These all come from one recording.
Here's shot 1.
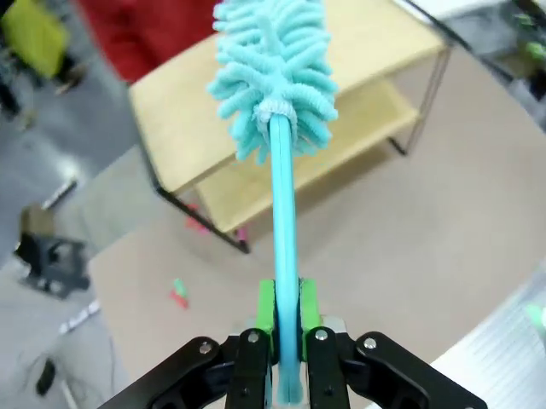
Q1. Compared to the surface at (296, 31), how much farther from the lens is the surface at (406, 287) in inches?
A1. 16.2 in

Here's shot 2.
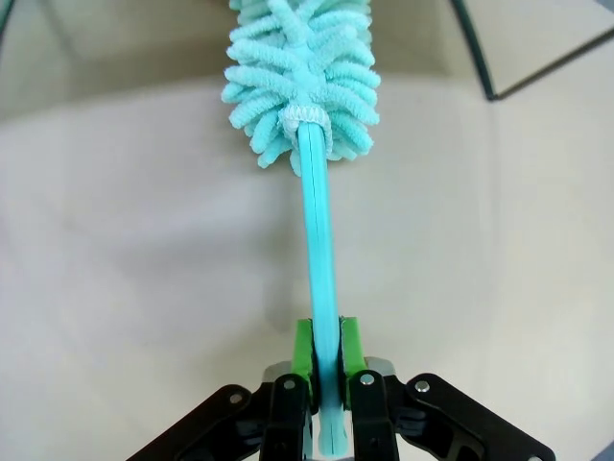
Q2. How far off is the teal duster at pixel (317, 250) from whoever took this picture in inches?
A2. 5.1 in

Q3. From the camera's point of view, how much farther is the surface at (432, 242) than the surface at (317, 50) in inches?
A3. 3.5 in

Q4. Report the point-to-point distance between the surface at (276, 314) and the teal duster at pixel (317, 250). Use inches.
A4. 3.3 in

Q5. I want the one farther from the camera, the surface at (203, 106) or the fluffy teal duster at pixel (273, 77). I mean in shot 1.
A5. The surface at (203, 106)

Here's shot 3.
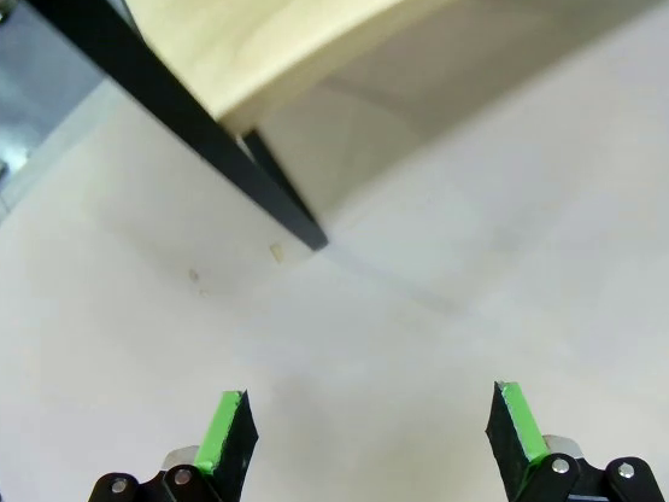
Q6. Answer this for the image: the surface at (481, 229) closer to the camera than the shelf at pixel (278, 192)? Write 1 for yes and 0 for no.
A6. 0

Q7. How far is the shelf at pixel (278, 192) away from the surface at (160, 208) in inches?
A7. 6.5 in

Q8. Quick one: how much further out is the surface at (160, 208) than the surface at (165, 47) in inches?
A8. 6.9 in

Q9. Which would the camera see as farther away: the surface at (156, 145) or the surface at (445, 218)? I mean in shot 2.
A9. The surface at (445, 218)

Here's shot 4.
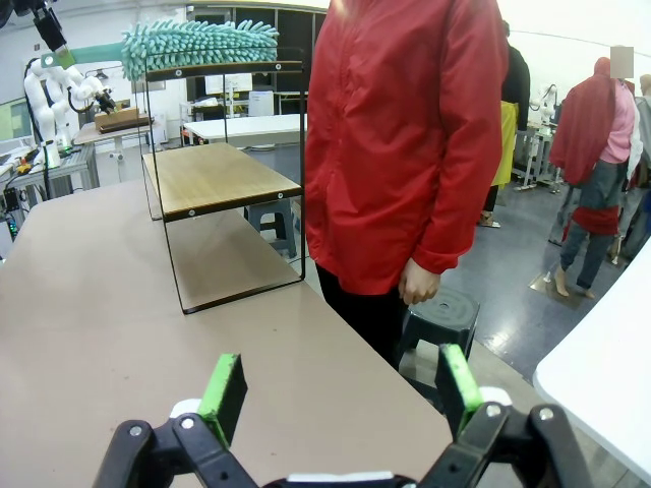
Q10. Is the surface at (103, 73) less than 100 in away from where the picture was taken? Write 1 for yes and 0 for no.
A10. 0

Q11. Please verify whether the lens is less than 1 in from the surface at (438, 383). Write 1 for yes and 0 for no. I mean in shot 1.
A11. 0

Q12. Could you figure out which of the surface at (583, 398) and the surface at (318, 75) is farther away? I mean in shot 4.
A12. The surface at (318, 75)

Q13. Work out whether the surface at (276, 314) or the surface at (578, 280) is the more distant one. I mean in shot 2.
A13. The surface at (578, 280)

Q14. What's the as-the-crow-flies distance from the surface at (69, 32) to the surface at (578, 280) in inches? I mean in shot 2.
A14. 18.3 in

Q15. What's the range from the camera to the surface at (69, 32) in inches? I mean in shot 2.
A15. 6.9 in

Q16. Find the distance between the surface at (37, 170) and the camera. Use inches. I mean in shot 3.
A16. 58.3 in

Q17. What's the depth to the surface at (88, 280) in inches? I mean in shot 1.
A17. 65.0 in

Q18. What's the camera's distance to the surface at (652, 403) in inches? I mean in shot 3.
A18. 8.3 in

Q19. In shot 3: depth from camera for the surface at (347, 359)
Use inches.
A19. 10.0 in

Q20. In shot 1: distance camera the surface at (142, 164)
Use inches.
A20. 73.7 in

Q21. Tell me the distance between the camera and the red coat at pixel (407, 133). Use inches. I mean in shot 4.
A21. 22.6 in

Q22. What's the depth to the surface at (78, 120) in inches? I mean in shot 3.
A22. 58.4 in

